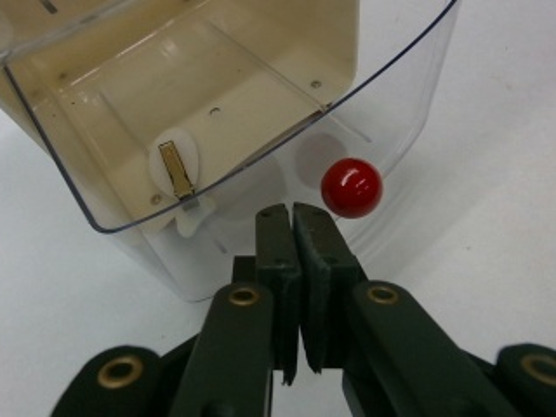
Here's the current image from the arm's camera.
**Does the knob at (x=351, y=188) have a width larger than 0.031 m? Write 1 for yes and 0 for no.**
0

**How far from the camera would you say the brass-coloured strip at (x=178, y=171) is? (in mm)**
That's 173 mm.

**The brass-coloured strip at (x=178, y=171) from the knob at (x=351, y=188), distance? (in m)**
I'd say 0.102 m.

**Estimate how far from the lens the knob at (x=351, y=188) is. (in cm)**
Close to 9.1 cm.

